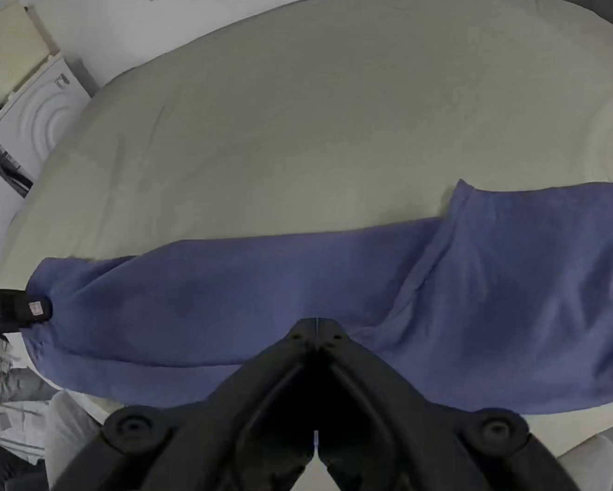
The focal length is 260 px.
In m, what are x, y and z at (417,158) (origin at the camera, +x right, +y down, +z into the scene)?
(0.101, -0.077, 0.215)

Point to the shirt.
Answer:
(549, 283)

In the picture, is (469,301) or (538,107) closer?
(469,301)

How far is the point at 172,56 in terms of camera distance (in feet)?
2.327

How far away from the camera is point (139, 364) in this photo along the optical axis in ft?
0.673

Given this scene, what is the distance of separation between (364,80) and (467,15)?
1.196ft

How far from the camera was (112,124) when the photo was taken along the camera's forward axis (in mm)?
512

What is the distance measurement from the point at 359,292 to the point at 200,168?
23.4cm

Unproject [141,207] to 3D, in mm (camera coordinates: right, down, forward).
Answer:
(-214, -42, 296)

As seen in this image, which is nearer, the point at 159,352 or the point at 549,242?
the point at 549,242

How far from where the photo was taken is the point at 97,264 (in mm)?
271

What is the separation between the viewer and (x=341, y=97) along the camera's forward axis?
282 millimetres

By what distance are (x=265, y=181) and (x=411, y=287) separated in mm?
166

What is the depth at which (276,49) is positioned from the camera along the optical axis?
0.423 metres

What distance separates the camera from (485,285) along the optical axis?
0.517ft

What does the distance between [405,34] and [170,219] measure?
46.7 cm

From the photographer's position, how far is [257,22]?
2.004 feet

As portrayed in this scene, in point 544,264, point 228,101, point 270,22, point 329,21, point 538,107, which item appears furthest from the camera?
point 270,22
